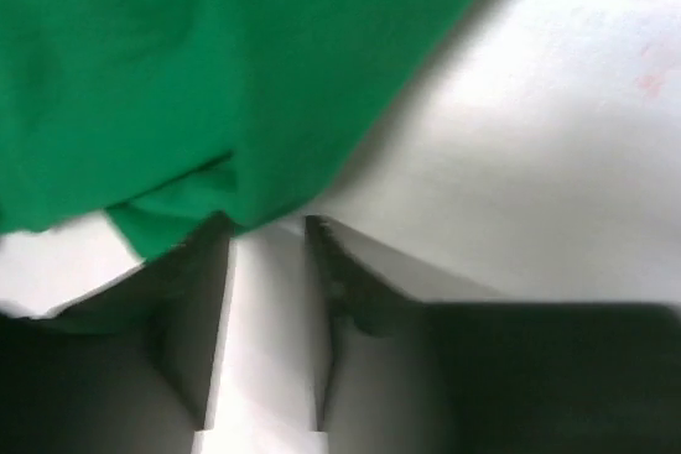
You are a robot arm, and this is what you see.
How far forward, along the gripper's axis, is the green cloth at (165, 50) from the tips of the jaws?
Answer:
48 millimetres
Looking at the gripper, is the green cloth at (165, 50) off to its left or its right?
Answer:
Left
